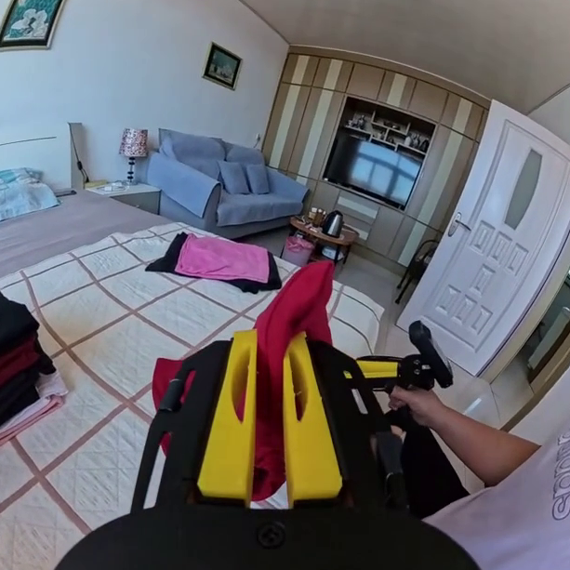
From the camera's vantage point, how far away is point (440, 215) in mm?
3264

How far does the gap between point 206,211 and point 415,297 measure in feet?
6.113

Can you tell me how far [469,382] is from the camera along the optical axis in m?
1.895

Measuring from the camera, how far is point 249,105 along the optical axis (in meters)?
3.174

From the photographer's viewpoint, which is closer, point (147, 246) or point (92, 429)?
point (92, 429)

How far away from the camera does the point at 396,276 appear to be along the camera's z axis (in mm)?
3549

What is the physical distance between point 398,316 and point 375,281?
751 mm

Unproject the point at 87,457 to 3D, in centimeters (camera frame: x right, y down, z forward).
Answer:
(-27.6, 22.9, 24.1)

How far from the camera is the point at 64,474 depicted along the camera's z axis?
20.3 centimetres

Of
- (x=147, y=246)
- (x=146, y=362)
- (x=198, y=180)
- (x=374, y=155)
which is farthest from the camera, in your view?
(x=374, y=155)

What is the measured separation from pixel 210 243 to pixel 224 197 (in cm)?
168.1

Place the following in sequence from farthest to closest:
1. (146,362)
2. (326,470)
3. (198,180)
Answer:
(198,180) → (146,362) → (326,470)

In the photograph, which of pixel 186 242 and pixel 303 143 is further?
pixel 303 143

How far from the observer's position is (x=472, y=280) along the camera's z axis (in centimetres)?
184.7

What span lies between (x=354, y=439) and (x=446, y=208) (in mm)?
3987

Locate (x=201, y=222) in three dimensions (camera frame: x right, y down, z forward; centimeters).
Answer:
(-67.5, -53.0, 207.8)

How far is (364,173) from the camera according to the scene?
3604 mm

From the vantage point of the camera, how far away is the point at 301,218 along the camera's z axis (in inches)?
109.17

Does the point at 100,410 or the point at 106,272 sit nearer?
the point at 100,410

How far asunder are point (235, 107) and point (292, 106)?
104.4 cm

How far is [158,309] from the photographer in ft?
1.929

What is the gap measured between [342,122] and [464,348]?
3414 mm

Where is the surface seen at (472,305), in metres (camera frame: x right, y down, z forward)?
(1.577, 0.100, 1.887)
